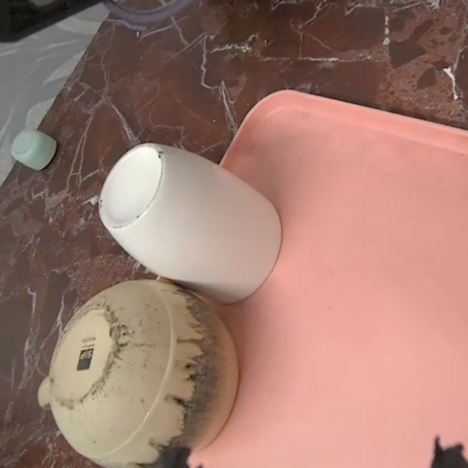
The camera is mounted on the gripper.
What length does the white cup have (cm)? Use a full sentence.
Measured along its longest side, the white cup is about 11.8 centimeters.
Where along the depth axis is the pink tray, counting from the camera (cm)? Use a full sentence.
The distance from the camera to the pink tray is 27.5 centimeters.
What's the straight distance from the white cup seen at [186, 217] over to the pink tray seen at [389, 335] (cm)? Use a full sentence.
The 3D distance between the white cup seen at [186, 217] and the pink tray seen at [389, 335] comes to 13.3 centimeters.
